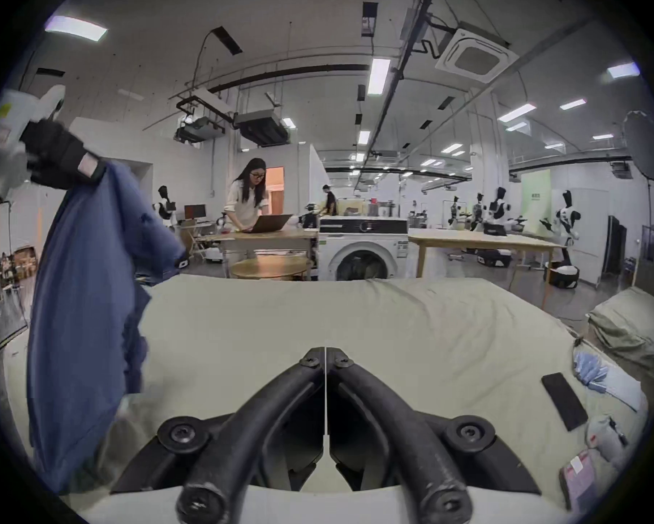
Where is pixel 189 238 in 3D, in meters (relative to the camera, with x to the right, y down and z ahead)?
(-3.037, -0.508, 3.883)

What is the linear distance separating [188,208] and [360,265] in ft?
16.303

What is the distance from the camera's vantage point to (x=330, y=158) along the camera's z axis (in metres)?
8.368

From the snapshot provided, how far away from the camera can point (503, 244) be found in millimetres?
1133

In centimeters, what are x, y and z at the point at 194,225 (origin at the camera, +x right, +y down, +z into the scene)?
(-316.7, -87.0, 421.0)

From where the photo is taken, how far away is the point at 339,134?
7.881 meters

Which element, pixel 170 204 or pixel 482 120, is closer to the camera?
pixel 170 204

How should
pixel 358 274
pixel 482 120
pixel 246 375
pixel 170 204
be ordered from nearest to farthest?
pixel 246 375 < pixel 358 274 < pixel 170 204 < pixel 482 120

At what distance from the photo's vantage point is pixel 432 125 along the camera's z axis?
282.79 inches

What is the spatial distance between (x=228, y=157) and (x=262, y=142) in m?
1.109

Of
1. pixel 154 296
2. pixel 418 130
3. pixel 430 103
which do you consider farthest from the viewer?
pixel 418 130

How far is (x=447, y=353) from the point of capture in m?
0.389

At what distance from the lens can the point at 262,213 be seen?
1.971 metres

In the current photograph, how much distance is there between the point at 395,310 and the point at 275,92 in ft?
25.151

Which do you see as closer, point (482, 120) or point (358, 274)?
point (358, 274)

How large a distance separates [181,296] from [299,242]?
89.0cm

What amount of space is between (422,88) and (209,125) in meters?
6.646

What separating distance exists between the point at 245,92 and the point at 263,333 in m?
7.311

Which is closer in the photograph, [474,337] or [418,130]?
[474,337]

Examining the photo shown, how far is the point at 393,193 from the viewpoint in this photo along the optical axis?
7.462 meters

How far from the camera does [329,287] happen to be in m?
0.851

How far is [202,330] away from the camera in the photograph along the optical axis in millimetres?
485

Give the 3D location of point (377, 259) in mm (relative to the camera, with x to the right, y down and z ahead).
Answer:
(326, -15, 1314)
